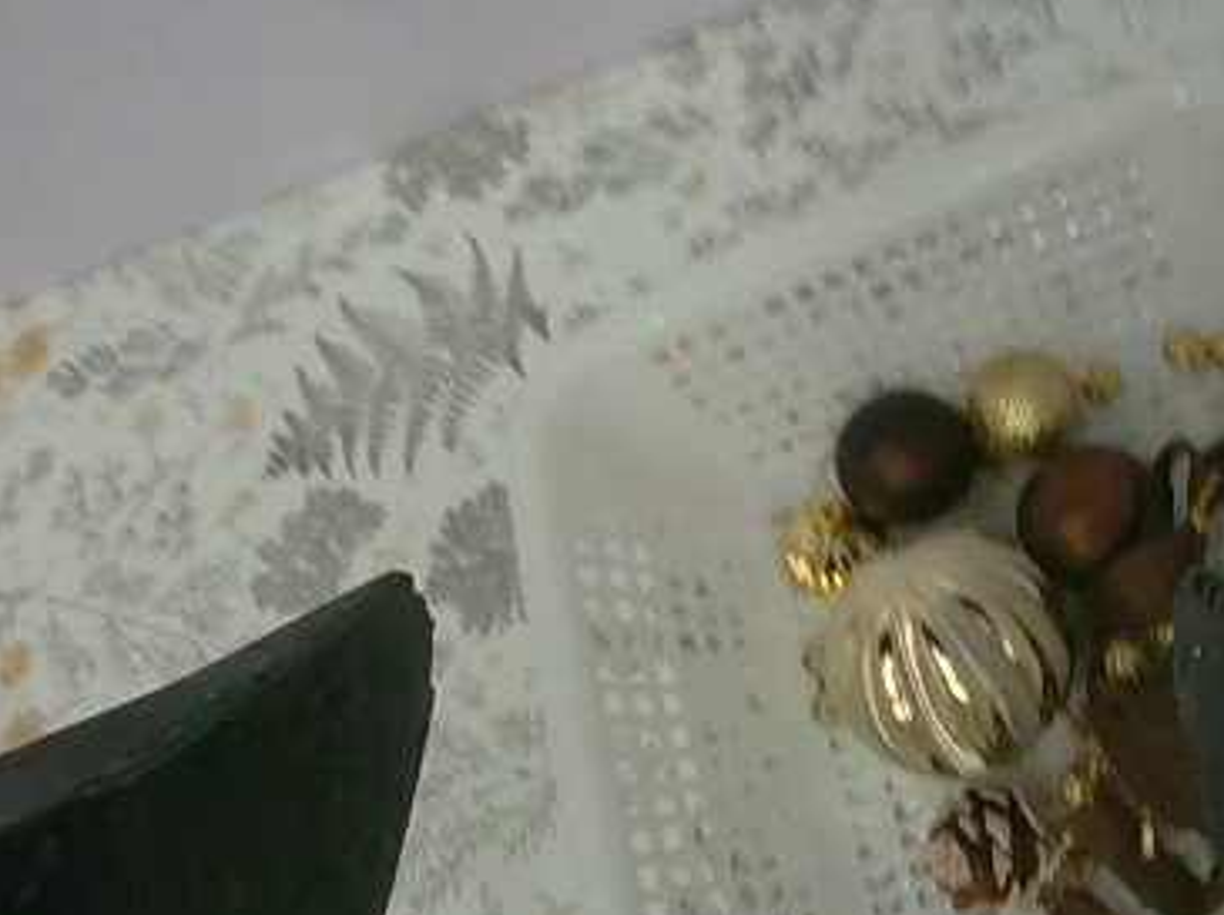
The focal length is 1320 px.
Checking: how far is the small pine cone from my camera right now? (Unit: cm) Answer in JSON.
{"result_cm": 39.5}
Tell me the width of the ribbed gold bauble in the real world. (Unit: cm) Answer in JSON.
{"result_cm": 7.8}
What depth would a depth sensor at the camera report for the ribbed gold bauble? (Unit: cm) Answer in JSON.
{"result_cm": 38.0}
